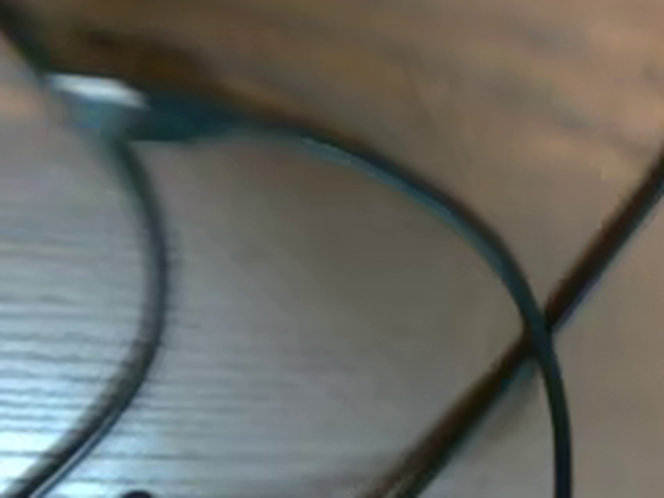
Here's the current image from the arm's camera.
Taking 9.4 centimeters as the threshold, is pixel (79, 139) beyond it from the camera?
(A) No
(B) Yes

B

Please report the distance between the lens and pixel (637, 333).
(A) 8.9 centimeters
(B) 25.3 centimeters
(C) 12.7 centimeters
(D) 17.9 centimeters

B

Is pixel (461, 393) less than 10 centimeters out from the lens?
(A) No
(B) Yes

A

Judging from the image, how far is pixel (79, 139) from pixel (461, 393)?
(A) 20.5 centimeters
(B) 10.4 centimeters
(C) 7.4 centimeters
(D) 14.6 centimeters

B

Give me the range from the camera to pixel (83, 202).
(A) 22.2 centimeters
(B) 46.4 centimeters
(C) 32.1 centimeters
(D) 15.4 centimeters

A

